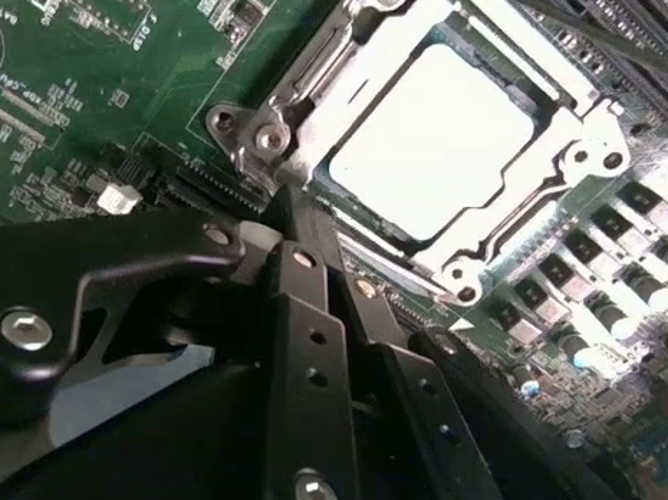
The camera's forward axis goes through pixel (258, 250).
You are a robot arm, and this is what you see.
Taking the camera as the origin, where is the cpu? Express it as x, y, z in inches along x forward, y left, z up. (6.0, -1.8, 1.1)
